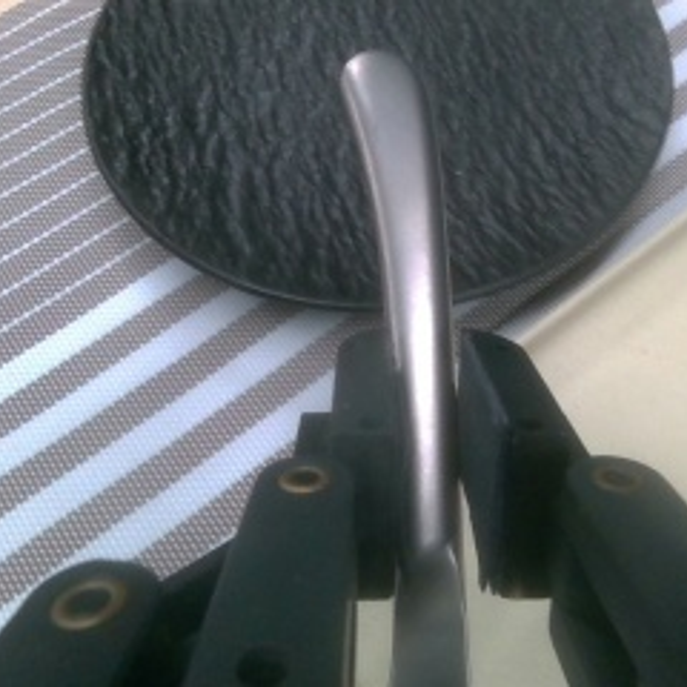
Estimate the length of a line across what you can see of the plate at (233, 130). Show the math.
Real size ≈ 18.6 cm
Opposite edges: (95, 154), (656, 154)
Size in pixels = 656 − 95 = 561 px
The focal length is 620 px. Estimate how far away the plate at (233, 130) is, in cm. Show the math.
Distance from the camera = focal length × real size ÷ size in pixels = 620 × 18.6 ÷ 561 = 20.6 cm
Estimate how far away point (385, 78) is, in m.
0.10
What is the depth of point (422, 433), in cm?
9.1
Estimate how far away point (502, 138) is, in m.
0.22
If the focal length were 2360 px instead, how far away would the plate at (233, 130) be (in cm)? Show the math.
Distance from the camera = focal length × real size ÷ size in pixels = 2360 × 18.6 ÷ 561 = 78.2 cm
